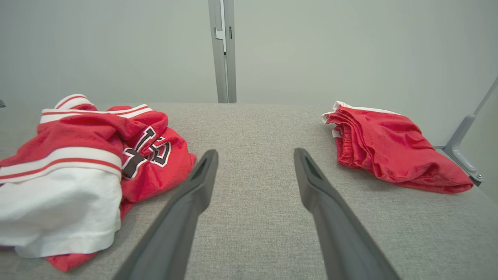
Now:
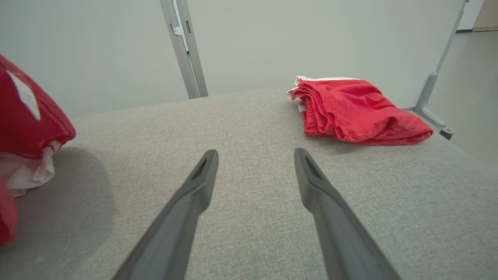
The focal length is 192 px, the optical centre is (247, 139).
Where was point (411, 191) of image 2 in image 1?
[444, 245]
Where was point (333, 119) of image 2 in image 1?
[372, 155]
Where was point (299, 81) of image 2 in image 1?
[338, 107]
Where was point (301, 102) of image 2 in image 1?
[336, 128]
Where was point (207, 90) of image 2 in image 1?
[237, 97]
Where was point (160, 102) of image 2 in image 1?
[190, 99]
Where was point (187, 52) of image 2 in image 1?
[225, 53]
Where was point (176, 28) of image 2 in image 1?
[218, 32]
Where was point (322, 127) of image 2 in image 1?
[359, 161]
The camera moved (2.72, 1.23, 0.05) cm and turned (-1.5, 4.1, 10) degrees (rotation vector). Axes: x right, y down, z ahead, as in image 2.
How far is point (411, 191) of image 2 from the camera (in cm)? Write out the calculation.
Same point in image 1: (444, 245)
Lens distortion: too large to triangulate
Depth ≈ 19.8 cm
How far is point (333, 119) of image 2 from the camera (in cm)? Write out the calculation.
Same point in image 1: (372, 155)
Lens distortion: small
Corrected for the turn = (372, 155) rotated by (1.5, -4.1, -10) degrees = (354, 130)
Disparity in x = 354 - 333 = 21 px
Pixels from centre = 354 - 247 = 107 px
Depth = (focal length * move right - pixels from centre * move ahead) / disparity = (192 * 2.72 - 107 * 0.05) / 21 = (522.24 - 5.35) / 21 = 516.89 / 21 = 24.6 cm
